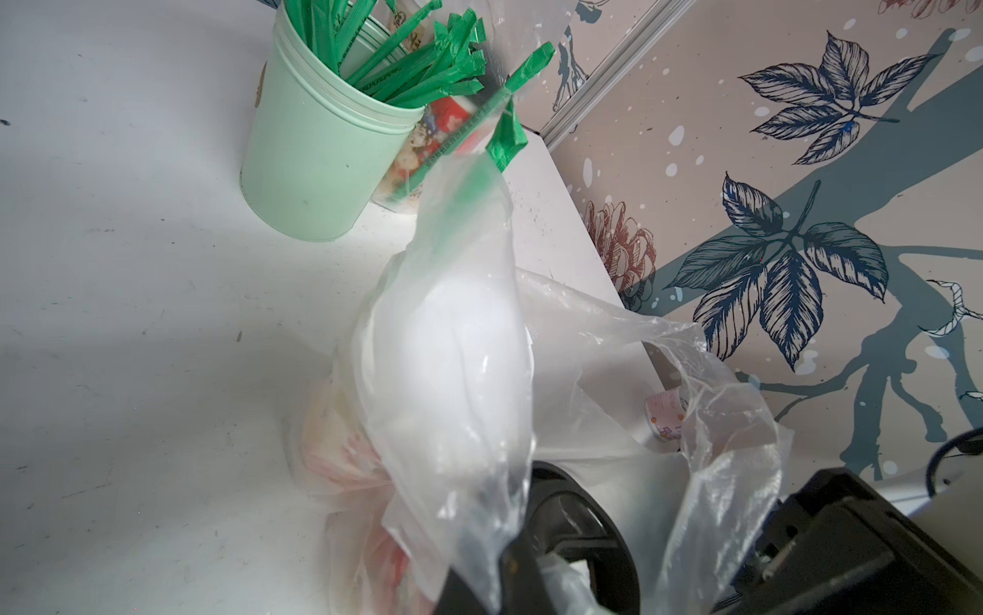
1. How far in front of the tool tip does the green straw near (404, 31) sit along the gripper's axis, ignoring sideways offset, in cm?
26.8 centimeters
2. Does the robot need to move its hand up or down, as its camera sees things, to point at the green straw near (404, 31)?
Up
3. Please say whether the green straw near (404, 31) lies to the right of the robot's hand. Return a boolean.
False
